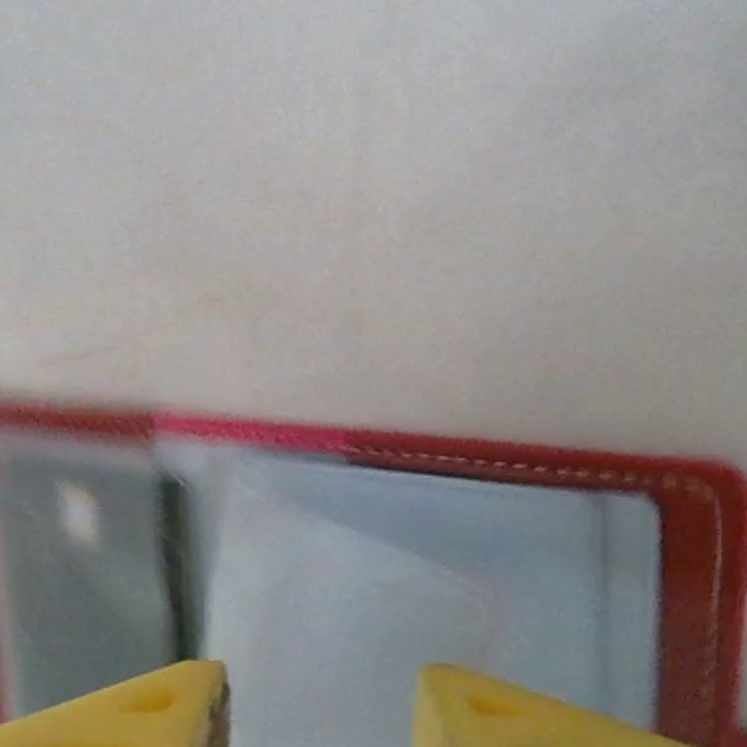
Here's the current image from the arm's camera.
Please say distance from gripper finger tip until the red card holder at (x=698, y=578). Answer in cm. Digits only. 5.6
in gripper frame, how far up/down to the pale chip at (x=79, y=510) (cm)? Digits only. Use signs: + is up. -2.4
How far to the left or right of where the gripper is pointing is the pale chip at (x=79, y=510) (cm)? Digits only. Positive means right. -5.4
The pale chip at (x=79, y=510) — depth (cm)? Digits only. 17.5
